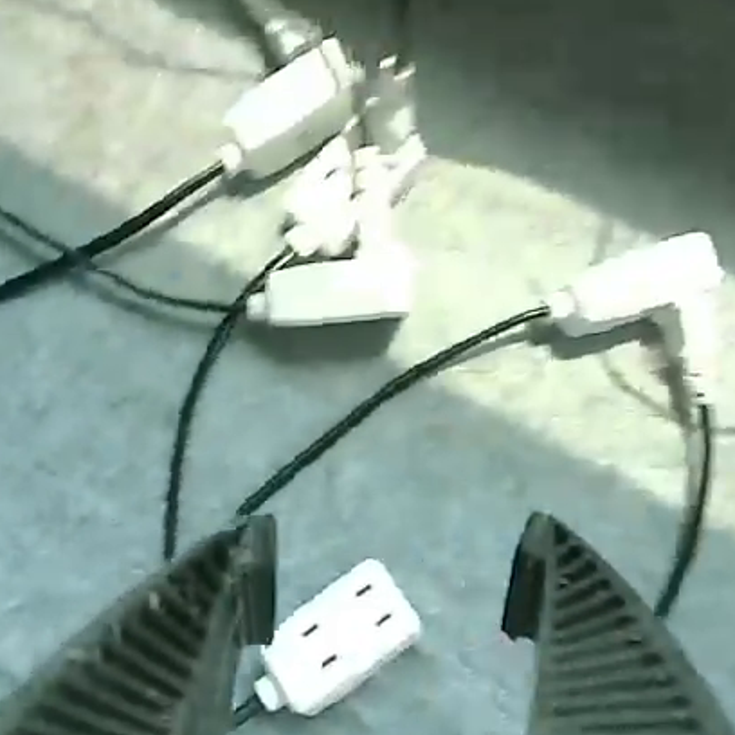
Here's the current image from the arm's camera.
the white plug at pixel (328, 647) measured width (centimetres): 3.0
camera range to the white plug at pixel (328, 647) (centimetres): 26.2
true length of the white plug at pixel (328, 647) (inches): 2.2
